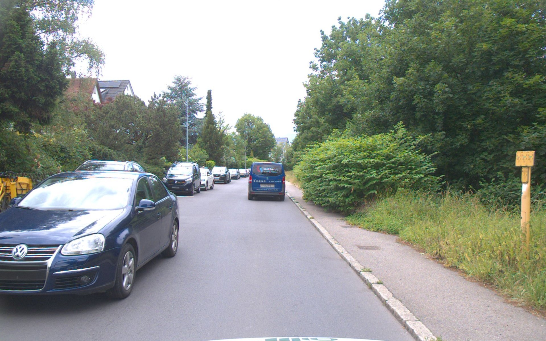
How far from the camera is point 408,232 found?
9679 millimetres

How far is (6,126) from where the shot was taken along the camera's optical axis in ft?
45.7

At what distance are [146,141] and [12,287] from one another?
79.7ft

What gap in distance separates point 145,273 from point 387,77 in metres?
14.6

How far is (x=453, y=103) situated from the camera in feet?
52.8

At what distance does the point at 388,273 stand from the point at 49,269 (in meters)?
4.37

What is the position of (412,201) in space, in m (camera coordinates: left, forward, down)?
(-3.57, 12.14, 0.86)

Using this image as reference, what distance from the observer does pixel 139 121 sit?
26.8m

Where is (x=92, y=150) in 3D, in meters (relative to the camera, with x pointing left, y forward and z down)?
(9.94, 24.70, -0.87)

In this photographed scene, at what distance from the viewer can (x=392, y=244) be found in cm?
932

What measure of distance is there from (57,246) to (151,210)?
5.08ft

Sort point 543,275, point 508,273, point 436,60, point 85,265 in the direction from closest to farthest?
point 85,265, point 543,275, point 508,273, point 436,60

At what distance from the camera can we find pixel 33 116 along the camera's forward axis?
43.7 ft

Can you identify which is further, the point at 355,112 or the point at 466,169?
the point at 355,112

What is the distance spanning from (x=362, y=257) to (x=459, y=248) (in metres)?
1.59

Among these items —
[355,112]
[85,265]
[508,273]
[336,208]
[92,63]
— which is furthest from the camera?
[355,112]

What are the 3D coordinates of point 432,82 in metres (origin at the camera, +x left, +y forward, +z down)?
(-5.59, 16.52, -2.92)

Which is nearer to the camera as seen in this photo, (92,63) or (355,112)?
(92,63)

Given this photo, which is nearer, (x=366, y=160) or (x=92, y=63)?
(x=366, y=160)

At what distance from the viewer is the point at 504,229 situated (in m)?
6.35

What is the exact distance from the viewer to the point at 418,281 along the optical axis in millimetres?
6111

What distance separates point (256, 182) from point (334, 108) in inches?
323

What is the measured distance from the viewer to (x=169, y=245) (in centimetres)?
734
